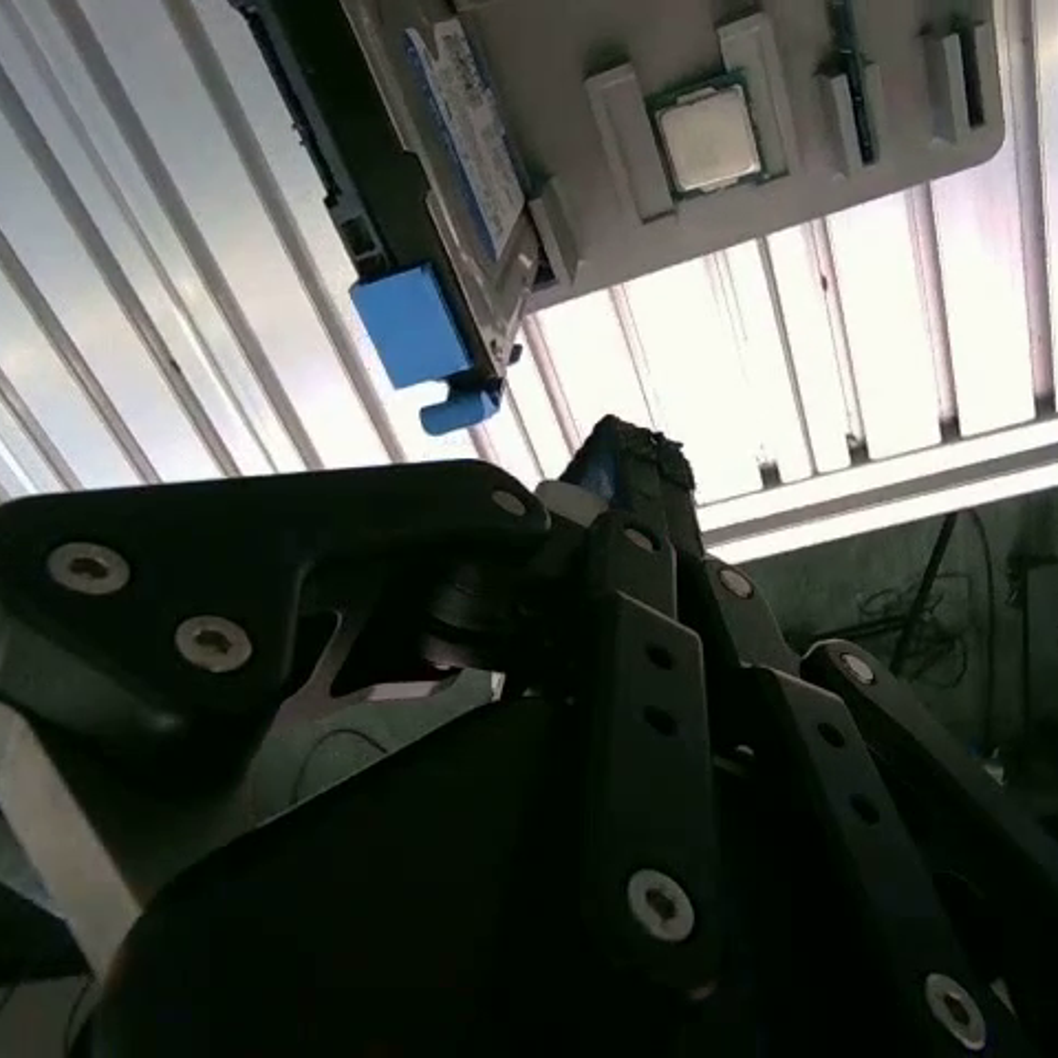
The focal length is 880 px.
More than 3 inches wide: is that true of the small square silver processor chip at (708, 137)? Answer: No
